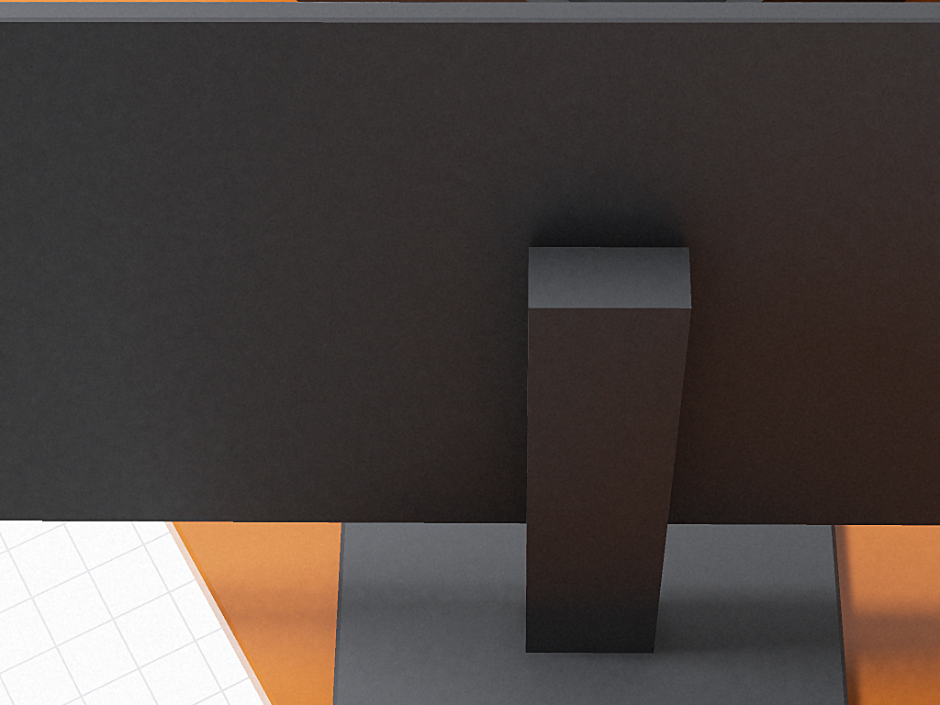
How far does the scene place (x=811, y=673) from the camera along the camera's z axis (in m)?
1.043

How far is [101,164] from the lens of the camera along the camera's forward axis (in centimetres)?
80.2

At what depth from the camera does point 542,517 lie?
37.31 inches

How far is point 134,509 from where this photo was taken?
3.287ft

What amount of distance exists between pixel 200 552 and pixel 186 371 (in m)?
0.199

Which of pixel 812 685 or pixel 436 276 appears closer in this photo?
pixel 436 276

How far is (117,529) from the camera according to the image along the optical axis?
1941 millimetres

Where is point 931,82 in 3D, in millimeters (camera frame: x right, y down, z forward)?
(144, -84, 760)

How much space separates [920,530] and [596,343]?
307 mm

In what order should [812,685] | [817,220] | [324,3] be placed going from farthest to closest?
[812,685] > [817,220] > [324,3]

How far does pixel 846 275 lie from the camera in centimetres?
85.1

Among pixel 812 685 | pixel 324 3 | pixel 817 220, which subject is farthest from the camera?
pixel 812 685

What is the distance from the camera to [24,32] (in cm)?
74.6

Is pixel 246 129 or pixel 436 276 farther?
pixel 436 276

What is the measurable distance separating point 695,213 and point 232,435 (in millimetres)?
227

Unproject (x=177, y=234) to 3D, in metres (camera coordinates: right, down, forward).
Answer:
(-0.100, -0.040, 0.836)

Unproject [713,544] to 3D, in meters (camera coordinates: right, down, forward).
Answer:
(0.108, 0.085, 1.077)

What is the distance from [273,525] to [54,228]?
11.62 inches

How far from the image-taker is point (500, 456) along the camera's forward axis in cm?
96.1

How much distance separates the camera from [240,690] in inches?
73.41

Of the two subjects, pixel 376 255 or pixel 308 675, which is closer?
pixel 376 255

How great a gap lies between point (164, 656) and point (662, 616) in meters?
0.890

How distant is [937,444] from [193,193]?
0.318 metres
